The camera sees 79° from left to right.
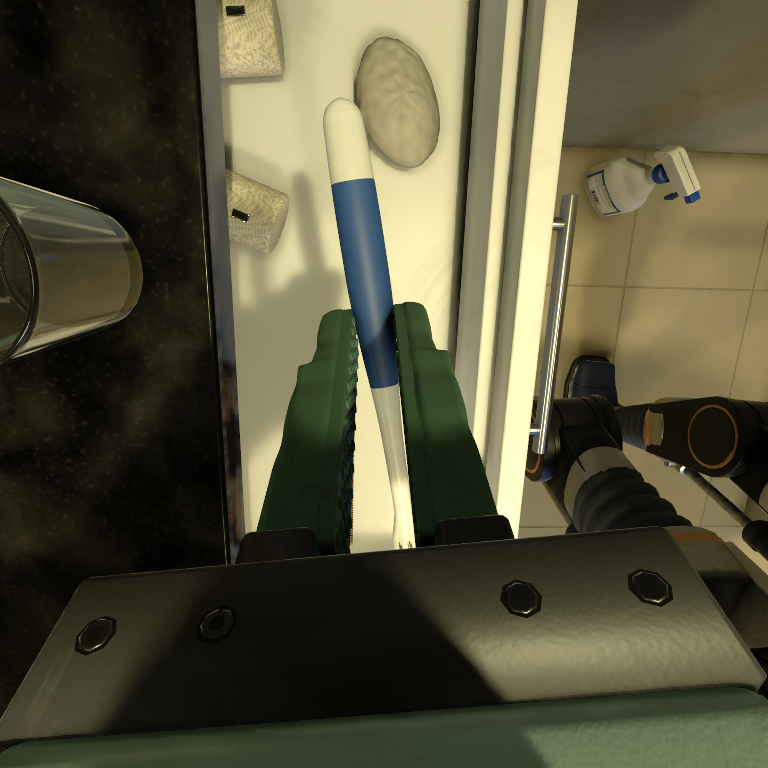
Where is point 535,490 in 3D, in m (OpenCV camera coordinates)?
(0.382, 0.268, 1.166)

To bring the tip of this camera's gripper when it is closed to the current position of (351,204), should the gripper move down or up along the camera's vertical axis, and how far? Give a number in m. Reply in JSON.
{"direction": "up", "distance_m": 0.038}

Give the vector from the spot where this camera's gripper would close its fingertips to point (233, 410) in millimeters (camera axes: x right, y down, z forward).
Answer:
(-86, 36, 107)

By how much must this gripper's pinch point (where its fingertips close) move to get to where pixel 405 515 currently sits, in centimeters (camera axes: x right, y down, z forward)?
(1.2, 7.3, 1.8)

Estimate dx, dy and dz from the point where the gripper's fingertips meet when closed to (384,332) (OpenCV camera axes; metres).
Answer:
(0.003, 0.002, -0.006)

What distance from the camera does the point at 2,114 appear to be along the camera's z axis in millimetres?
207

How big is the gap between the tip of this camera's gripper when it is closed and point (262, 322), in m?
0.240

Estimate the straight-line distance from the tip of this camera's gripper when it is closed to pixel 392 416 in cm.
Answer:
3.3

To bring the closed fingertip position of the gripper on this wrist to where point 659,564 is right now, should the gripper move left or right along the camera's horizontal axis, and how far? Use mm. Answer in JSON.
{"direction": "right", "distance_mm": 37}

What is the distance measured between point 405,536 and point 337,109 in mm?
156

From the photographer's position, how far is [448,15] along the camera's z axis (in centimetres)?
33.5

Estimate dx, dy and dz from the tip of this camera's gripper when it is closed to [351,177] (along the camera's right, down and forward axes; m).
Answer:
(-0.007, -0.046, -0.019)

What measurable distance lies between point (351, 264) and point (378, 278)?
0.010 metres

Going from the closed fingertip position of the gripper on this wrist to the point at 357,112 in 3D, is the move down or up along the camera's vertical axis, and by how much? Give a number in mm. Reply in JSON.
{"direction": "up", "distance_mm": 65}

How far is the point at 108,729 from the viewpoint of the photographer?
0.048 meters

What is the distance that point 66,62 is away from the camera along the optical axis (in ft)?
0.667

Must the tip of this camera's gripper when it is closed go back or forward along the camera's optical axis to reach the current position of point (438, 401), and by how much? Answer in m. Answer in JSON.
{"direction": "back", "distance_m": 0.059}

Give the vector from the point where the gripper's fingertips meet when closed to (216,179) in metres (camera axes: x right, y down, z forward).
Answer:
(-0.082, -0.084, 0.069)

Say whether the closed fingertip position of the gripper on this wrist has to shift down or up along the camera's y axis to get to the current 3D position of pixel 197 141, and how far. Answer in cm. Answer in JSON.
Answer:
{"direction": "up", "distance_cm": 9.2}
